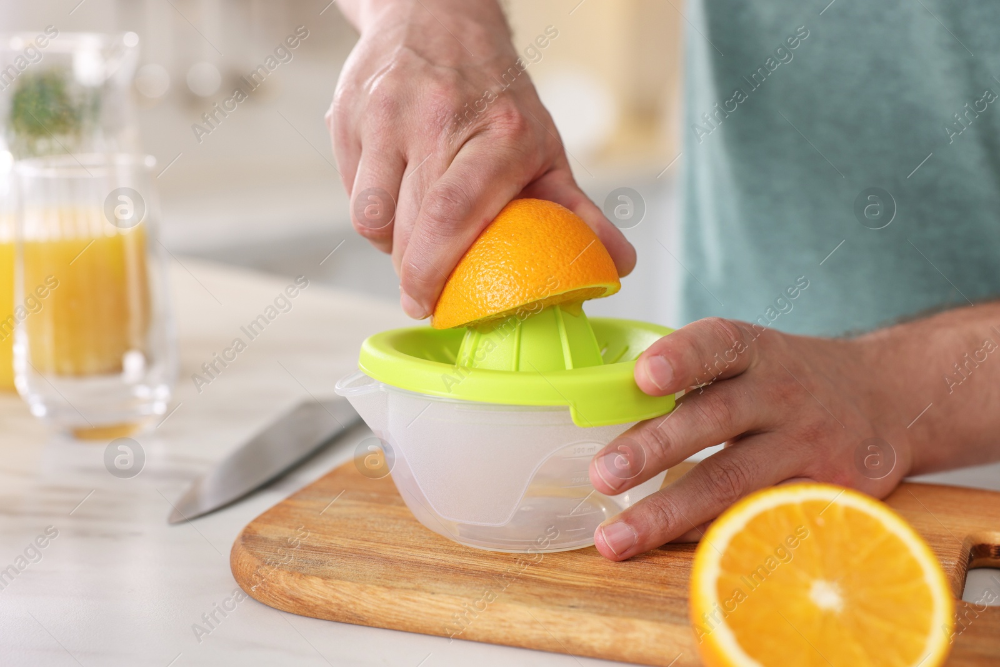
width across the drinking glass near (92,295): 3 inches
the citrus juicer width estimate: 5 inches
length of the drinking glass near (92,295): 5 inches
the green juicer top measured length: 5 inches
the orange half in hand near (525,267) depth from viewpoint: 21 inches
